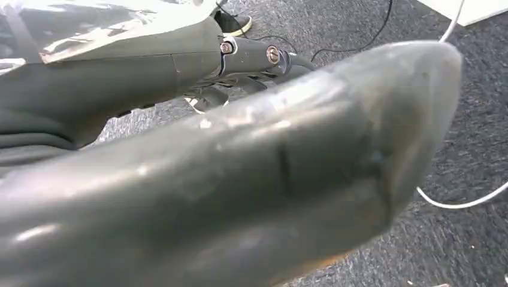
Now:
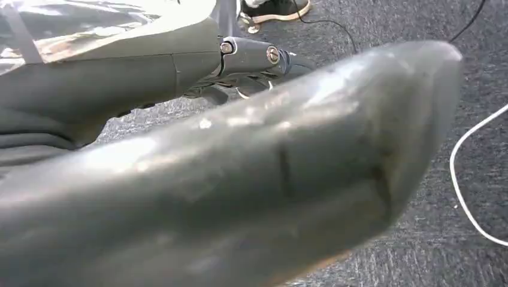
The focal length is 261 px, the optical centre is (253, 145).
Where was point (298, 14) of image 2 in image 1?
[242, 30]
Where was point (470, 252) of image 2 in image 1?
[424, 220]
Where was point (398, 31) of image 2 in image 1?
[333, 37]
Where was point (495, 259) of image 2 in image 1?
[444, 222]
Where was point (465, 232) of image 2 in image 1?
[417, 203]
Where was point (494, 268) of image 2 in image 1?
[444, 230]
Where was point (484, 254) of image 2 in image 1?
[435, 219]
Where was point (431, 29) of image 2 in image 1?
[360, 33]
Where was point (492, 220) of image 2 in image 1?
[436, 189]
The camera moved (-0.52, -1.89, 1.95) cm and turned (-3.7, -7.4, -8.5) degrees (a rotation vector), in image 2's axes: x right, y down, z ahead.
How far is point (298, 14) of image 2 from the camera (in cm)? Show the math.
In image 1: (242, 30)
Lens distortion: small
Without the rotation = (242, 30) rotated by (3.7, 7.4, 8.5) degrees = (295, 11)
Parallax in x = 295 - 298 = -3 px, too small to triangulate
Estimated depth ~ 85.8 cm
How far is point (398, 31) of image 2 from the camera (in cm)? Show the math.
In image 1: (333, 37)
Lens distortion: small
Without the rotation = (333, 37) rotated by (3.7, 7.4, 8.5) degrees = (393, 27)
Parallax in x = 393 - 398 = -5 px, too small to triangulate
Estimated depth ~ 71.8 cm
